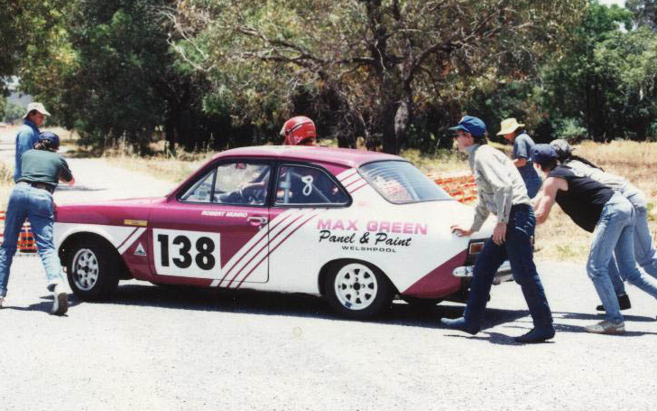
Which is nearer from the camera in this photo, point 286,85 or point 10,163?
point 286,85

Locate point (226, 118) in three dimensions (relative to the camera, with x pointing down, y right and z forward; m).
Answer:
(-4.47, -5.28, 48.39)

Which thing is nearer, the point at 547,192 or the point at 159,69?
the point at 547,192

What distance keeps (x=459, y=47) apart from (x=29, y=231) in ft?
44.3

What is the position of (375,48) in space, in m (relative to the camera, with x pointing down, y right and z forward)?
(-3.99, 1.20, 23.82)

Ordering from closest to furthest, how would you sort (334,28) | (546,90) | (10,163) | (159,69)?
1. (334,28)
2. (10,163)
3. (159,69)
4. (546,90)

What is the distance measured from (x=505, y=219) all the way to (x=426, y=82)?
1958 centimetres

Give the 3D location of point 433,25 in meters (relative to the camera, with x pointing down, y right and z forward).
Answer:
(-4.44, 2.60, 23.21)

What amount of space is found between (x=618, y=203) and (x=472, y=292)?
1555mm

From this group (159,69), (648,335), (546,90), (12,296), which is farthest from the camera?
(546,90)

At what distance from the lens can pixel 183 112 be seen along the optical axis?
1975 inches

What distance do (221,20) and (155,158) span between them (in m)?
16.7

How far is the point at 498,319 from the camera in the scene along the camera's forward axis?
8.86 metres

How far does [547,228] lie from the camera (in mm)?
16525

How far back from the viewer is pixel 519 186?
7649 millimetres

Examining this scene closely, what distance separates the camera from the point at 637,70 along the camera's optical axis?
59836 millimetres

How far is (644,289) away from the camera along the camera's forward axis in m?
8.40

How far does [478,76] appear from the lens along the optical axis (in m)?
25.1

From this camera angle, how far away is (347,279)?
848 cm

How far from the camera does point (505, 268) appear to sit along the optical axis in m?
8.48

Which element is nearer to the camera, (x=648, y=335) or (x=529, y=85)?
(x=648, y=335)

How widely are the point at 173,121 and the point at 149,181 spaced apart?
74.5 ft

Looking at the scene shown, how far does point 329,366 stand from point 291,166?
258cm
